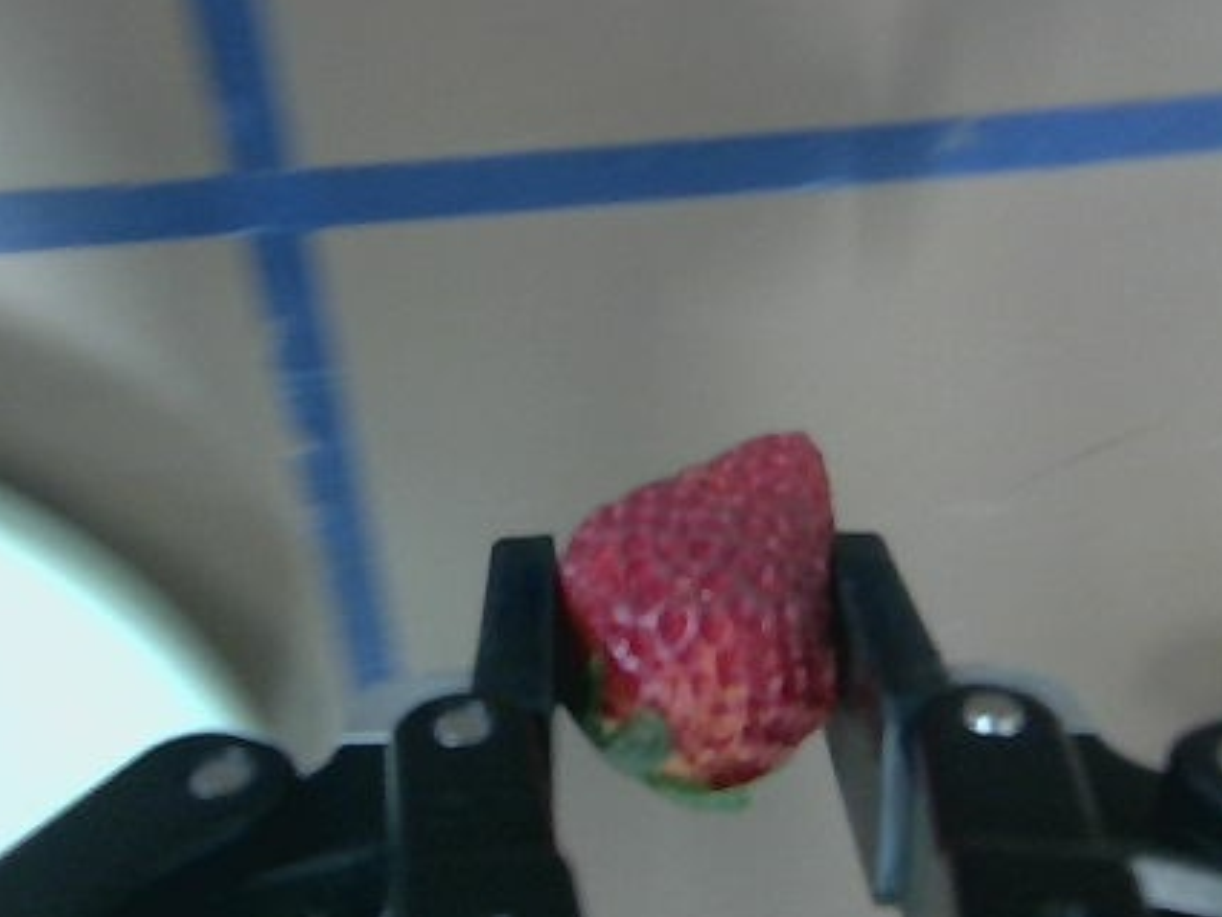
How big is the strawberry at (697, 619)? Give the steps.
Real size ≈ 3.2 cm
Endpoints: (695, 468), (701, 801)
Size in the image = √((701 − 695)² + (801 − 468)²) = 333 px
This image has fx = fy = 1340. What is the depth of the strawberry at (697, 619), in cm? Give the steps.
Distance from the camera = focal length × real size ÷ size in the image = 1340 × 3.2 ÷ 333 = 12.9 cm
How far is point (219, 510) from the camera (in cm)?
21.6
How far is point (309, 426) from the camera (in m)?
0.210
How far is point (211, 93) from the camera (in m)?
0.179
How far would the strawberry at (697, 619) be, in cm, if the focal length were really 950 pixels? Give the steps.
Distance from the camera = focal length × real size ÷ size in the image = 950 × 3.2 ÷ 333 = 9.1 cm
